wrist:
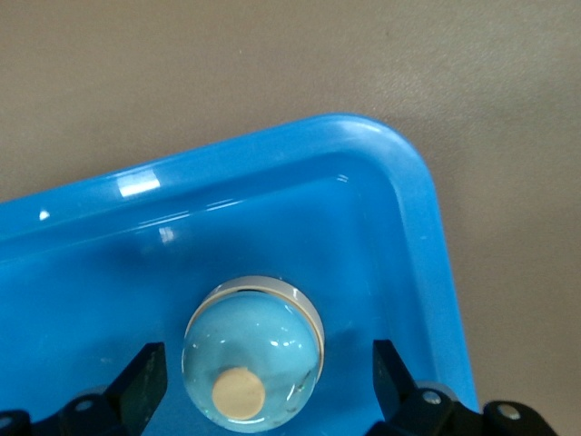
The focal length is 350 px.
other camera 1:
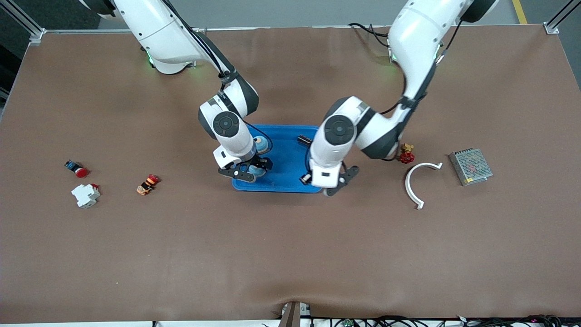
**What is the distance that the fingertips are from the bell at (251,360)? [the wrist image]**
1.3 inches

